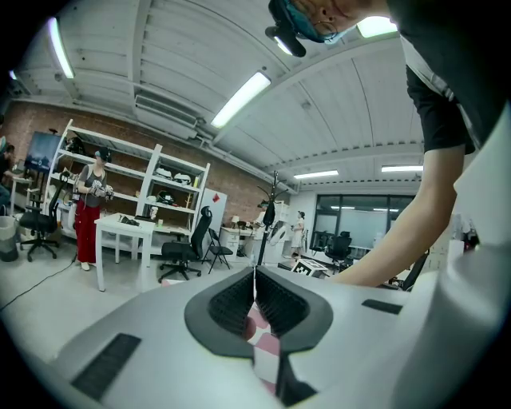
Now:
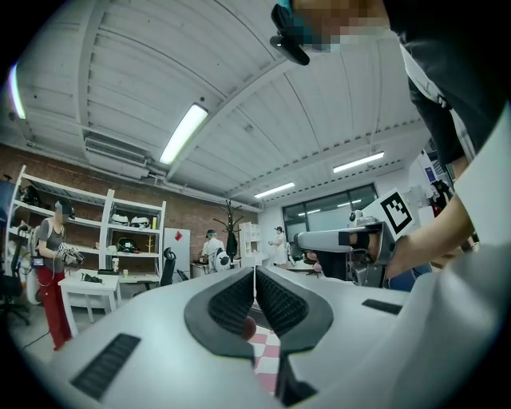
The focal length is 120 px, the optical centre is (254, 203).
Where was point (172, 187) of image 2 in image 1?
[217, 152]
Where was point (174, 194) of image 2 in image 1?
[217, 159]
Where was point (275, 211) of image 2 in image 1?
[309, 196]
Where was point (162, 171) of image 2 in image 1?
[209, 135]
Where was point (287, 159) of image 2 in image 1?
[338, 145]
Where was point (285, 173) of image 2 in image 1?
[331, 159]
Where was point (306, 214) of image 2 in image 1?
[340, 208]
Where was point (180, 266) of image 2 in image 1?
[213, 226]
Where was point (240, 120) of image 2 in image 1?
[300, 95]
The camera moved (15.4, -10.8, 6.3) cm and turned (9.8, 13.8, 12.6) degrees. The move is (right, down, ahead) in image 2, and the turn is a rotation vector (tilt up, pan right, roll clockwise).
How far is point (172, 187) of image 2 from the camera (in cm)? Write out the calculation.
In image 1: (217, 152)
Lens distortion: too large to triangulate
Depth ≈ 228.2 cm
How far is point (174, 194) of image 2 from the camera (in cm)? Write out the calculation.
In image 1: (217, 159)
Lens distortion: too large to triangulate
Depth ≈ 253.4 cm
